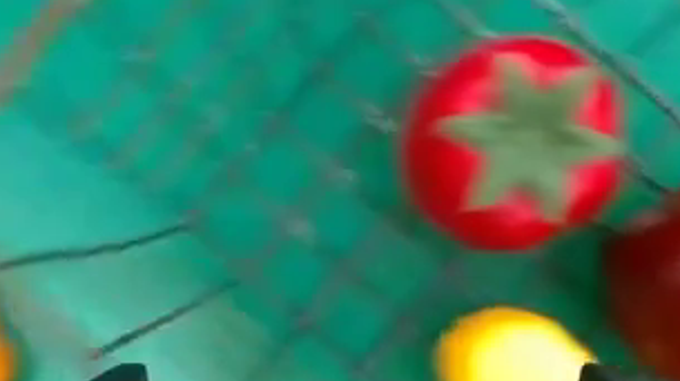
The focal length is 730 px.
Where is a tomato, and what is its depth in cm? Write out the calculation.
Position in the image: (511, 139)
Endpoints: (401, 149), (621, 138)
Size in pixels = sqrt((621 - 401)^2 + (149 - 138)^2) = 220 px
Physical size: about 6.5 cm
Depth = focal length * physical size / size in pixels = 730 * 6.5 / 220 = 21.6 cm
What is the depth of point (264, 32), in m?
0.275
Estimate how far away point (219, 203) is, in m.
0.273
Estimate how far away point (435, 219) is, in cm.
23.3
